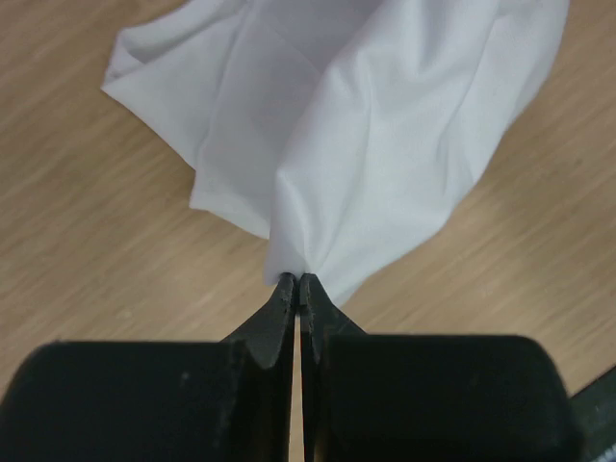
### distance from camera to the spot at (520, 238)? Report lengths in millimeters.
339

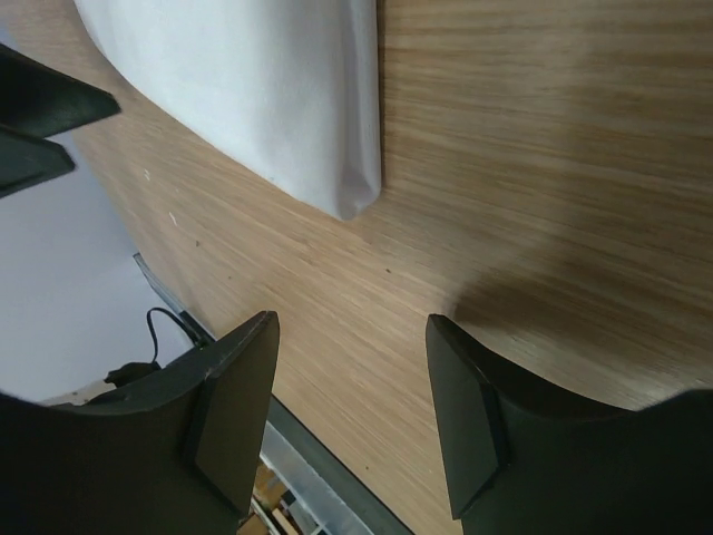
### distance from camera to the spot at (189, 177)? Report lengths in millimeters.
288

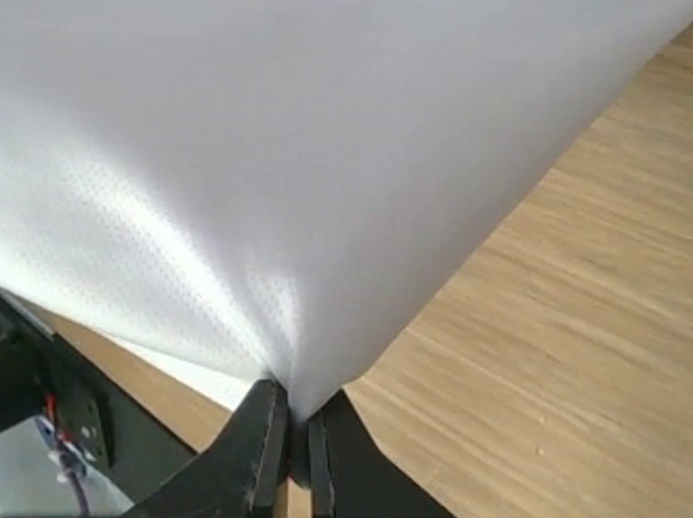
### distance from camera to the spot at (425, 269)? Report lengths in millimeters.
154

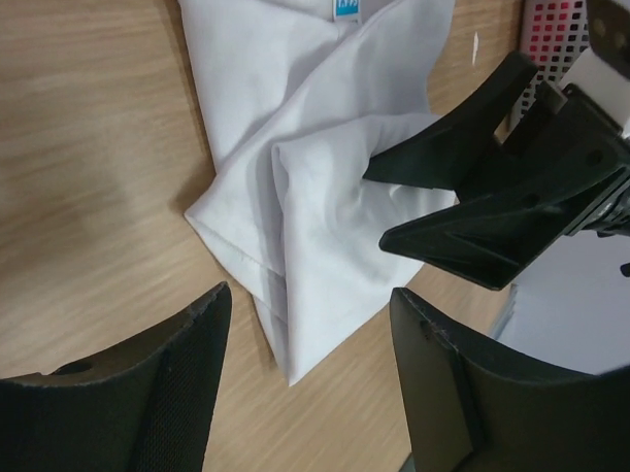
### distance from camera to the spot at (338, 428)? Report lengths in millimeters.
369

